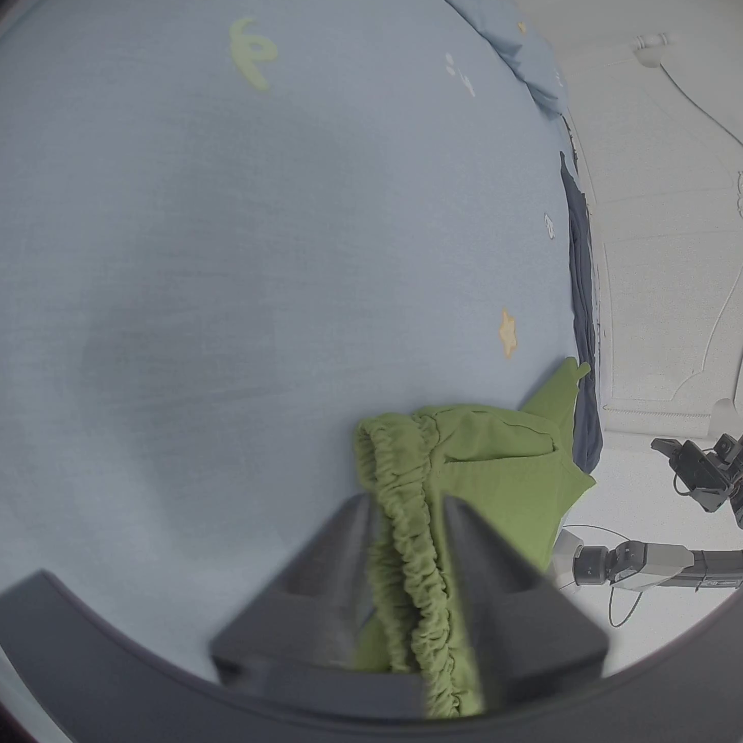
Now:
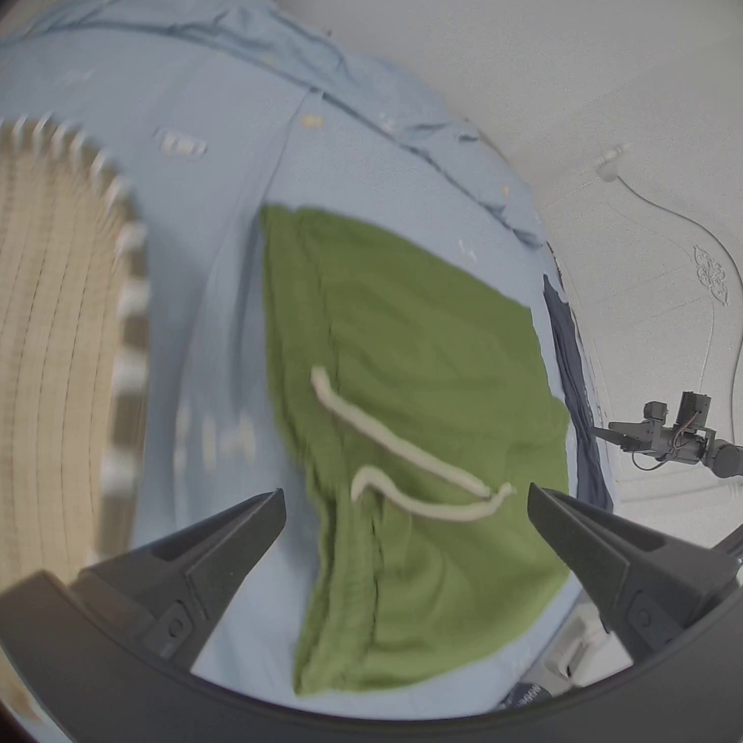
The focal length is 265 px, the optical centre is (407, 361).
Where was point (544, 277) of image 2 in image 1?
[561, 155]
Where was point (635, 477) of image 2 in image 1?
[623, 407]
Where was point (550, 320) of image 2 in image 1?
[568, 213]
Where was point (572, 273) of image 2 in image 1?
[589, 158]
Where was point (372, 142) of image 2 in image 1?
out of view
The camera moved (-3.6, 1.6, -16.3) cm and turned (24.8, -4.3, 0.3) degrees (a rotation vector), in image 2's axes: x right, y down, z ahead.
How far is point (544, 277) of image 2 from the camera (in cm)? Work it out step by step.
In image 1: (561, 155)
Lens distortion: too large to triangulate
Depth ≈ 77.5 cm
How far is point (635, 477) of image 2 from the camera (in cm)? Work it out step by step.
In image 1: (623, 407)
Lens distortion: too large to triangulate
Depth ≈ 69.1 cm
